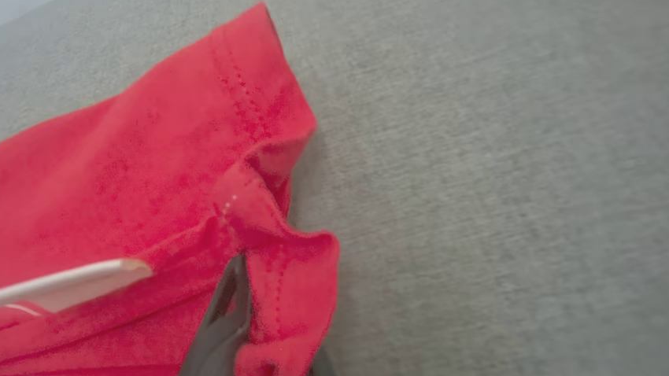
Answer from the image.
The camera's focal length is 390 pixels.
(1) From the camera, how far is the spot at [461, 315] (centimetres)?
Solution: 8.6
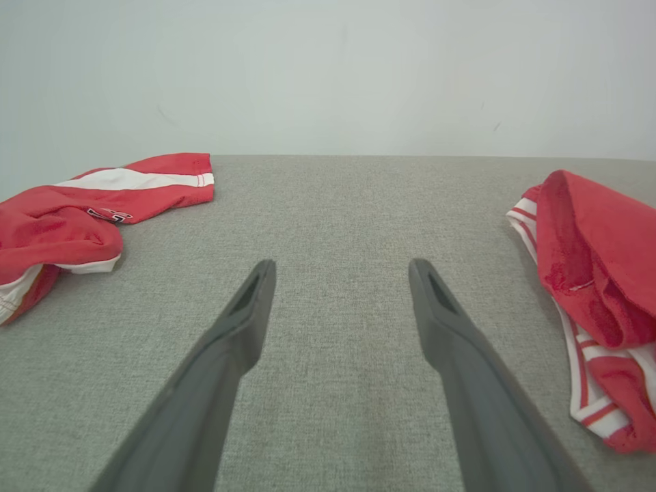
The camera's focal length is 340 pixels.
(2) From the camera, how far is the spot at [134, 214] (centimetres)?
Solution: 30.9
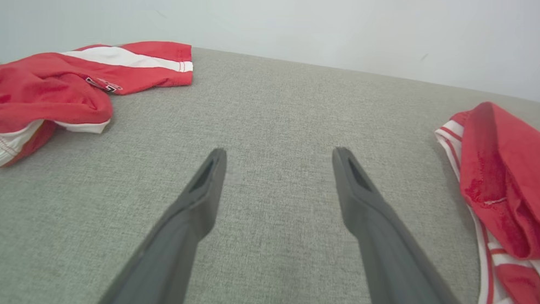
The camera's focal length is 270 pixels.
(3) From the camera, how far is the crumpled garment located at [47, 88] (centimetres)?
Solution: 21.1
